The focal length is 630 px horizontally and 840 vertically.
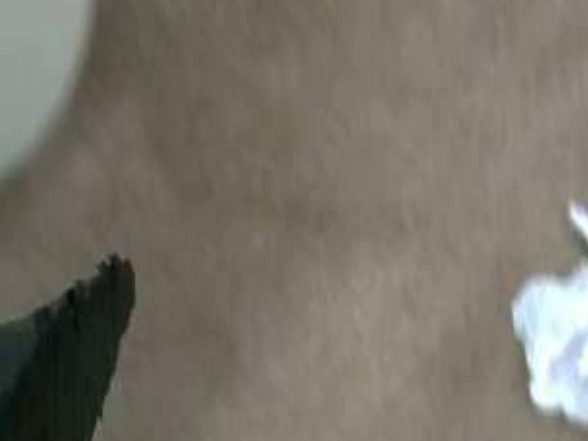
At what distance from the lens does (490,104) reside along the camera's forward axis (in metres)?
0.44

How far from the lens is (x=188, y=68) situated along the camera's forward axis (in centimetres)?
52.0

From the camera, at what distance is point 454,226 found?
1.415ft

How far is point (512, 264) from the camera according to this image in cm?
41.3

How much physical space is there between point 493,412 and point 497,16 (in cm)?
21.7

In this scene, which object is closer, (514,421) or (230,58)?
(514,421)

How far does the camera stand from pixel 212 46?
519mm

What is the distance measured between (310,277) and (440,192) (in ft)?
0.34

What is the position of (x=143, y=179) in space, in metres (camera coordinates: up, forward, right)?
(0.023, 0.512, -0.117)

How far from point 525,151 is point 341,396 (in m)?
0.18

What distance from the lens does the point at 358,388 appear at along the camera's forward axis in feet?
1.39

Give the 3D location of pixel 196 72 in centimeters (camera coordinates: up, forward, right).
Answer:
(8.8, 51.8, -7.6)

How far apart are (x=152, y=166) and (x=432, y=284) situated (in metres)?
0.23

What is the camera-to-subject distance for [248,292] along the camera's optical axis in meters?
0.47

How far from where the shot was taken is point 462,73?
0.46 m

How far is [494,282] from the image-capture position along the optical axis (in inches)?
16.29

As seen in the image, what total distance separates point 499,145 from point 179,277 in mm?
247

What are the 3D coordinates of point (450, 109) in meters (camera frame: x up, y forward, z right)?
(0.060, 0.453, 0.115)

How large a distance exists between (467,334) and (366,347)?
0.07 m
